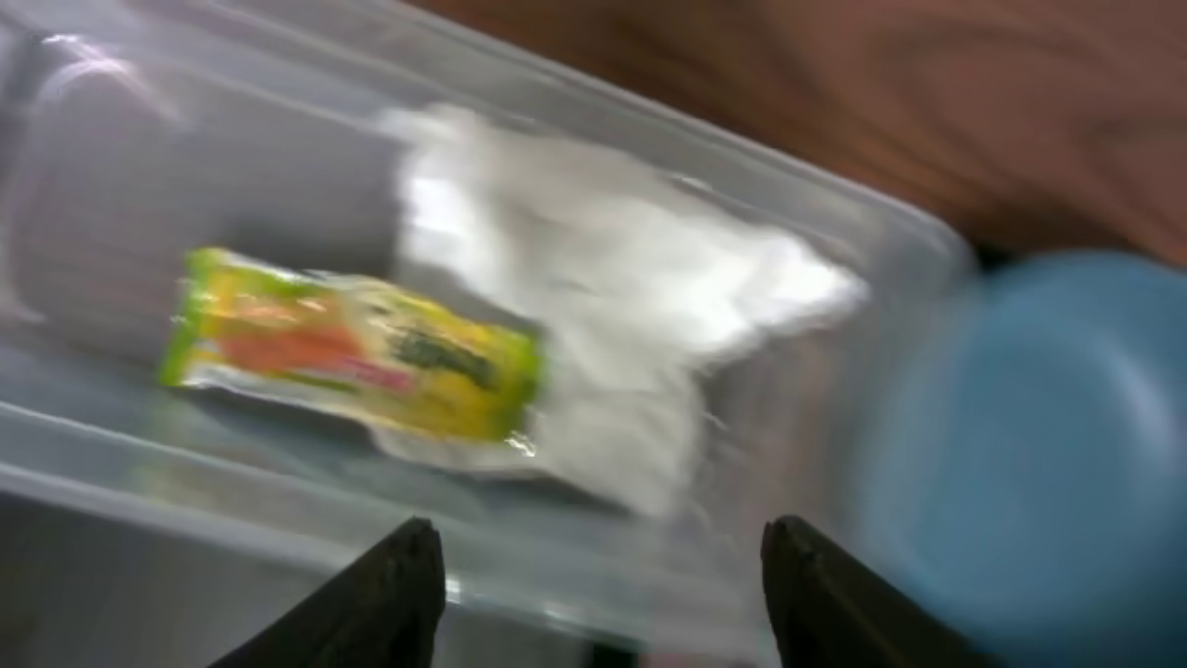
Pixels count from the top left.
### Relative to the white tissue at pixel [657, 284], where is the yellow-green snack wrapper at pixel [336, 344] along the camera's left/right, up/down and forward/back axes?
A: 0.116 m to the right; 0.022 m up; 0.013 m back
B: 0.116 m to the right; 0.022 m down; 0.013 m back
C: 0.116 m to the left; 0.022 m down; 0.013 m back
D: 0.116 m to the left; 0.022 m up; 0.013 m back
C

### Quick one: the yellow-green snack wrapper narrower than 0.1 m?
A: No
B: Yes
B

